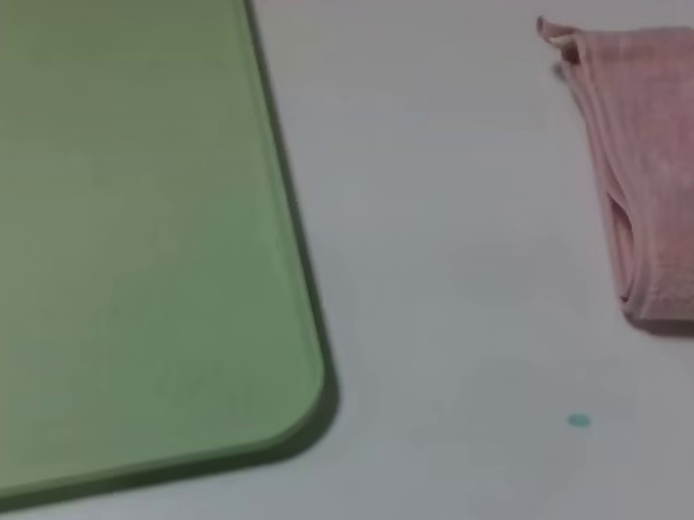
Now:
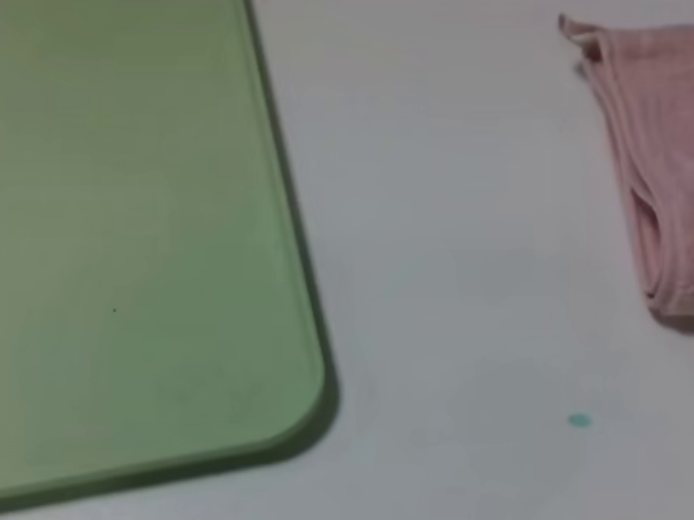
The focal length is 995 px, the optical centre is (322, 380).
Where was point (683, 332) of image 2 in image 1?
[656, 335]
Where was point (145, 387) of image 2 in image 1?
[137, 389]
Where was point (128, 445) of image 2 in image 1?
[122, 446]
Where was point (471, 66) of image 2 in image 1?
[455, 68]
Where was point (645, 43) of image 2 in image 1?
[624, 47]
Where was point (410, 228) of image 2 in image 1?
[396, 230]
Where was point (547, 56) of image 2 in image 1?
[528, 58]
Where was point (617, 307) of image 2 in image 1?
[597, 308]
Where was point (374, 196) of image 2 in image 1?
[360, 198]
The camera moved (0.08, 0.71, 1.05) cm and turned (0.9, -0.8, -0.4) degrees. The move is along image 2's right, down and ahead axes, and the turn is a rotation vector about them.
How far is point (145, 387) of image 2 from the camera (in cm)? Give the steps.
Match in image 1: (137, 389)
Lens distortion: small
Corrected for the turn = (137, 389) rotated by (-0.9, 0.8, 0.4) degrees = (151, 403)
Shift in y = 403 - 387 = 16 px
Pixels from centre = 403 - 380 = 23 px
Depth = (focal length · move down - pixels from centre · move ahead) / shift = (995 · 0.71 - 23 · 1.05) / 16 = (706.45 - 24.15) / 16 = 682.3 / 16 = 42.6 cm
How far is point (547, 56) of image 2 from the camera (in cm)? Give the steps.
Match in image 1: (528, 58)
Lens distortion: small
Corrected for the turn = (528, 58) rotated by (-0.9, 0.8, 0.4) degrees = (544, 76)
Shift in y = 76 - 56 = 20 px
Pixels from centre = 76 - 380 = -304 px
Depth = (focal length · move down - pixels from centre · move ahead) / shift = (995 · 0.71 - (-304) · 1.05) / 20 = (706.45 - (-319.2)) / 20 = 1025.65 / 20 = 51.3 cm
